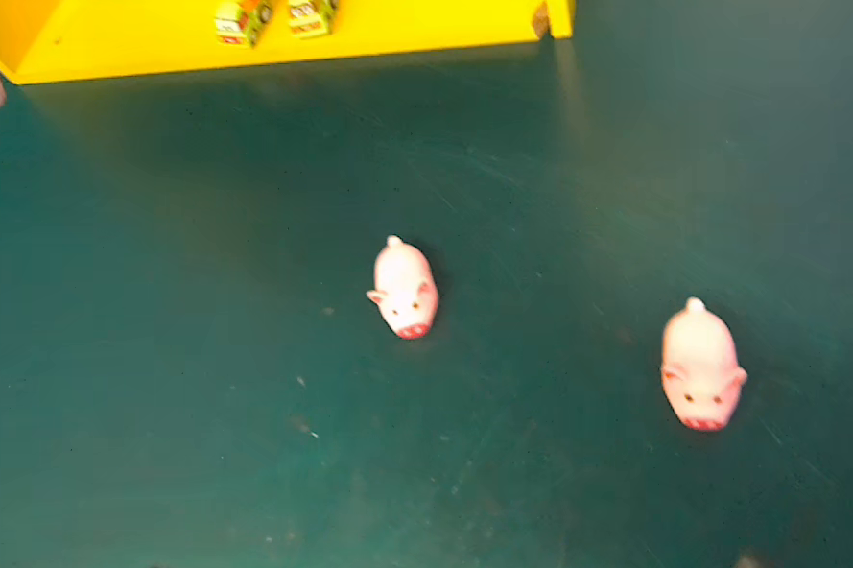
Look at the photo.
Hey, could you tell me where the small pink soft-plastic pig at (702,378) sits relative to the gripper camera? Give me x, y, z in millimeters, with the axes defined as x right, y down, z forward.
(119, 56, 284)

